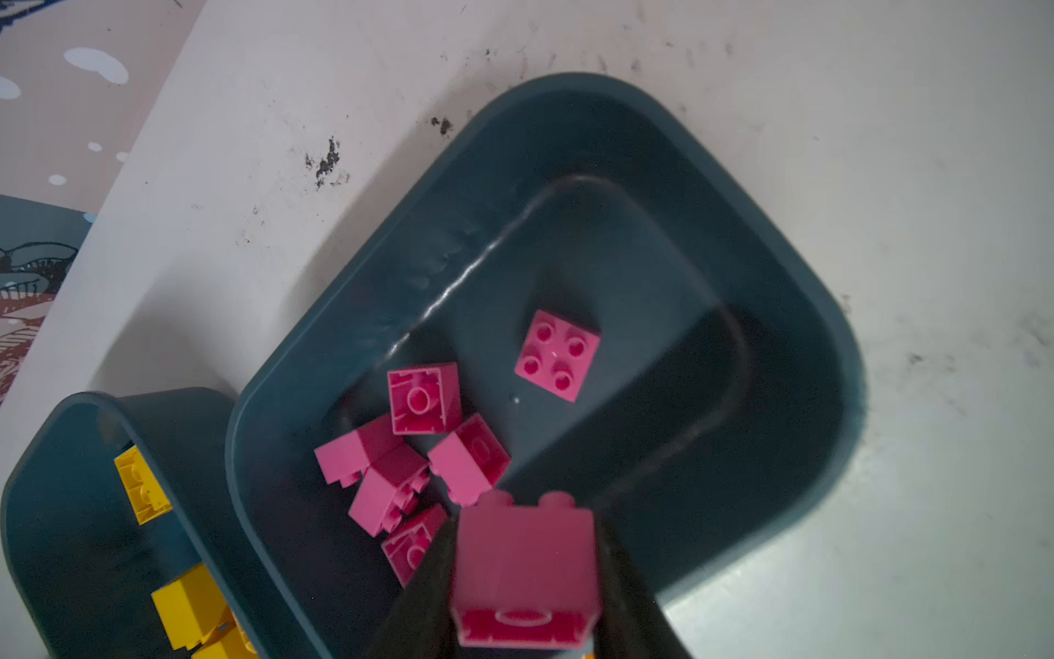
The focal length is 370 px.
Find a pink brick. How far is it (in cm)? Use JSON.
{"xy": [525, 591], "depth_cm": 7.4}
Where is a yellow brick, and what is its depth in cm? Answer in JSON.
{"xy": [151, 504], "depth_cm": 26.2}
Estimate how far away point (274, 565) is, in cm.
17.3
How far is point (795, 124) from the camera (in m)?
0.160
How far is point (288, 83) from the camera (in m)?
0.231
